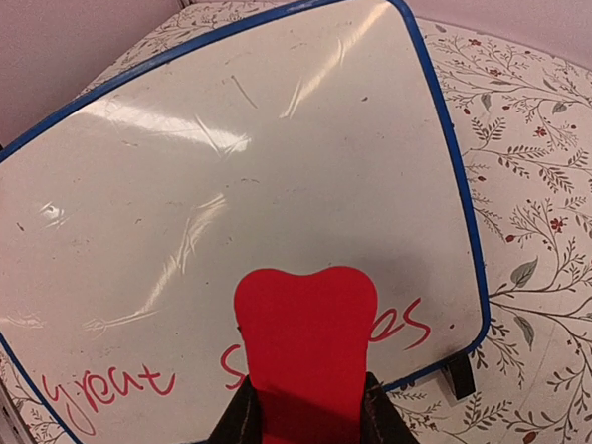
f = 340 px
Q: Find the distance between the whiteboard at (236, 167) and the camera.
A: Roughly 145 millimetres.
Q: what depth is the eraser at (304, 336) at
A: Depth: 84 millimetres.
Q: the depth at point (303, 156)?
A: About 146 millimetres.
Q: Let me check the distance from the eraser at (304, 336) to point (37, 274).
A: Approximately 159 millimetres.
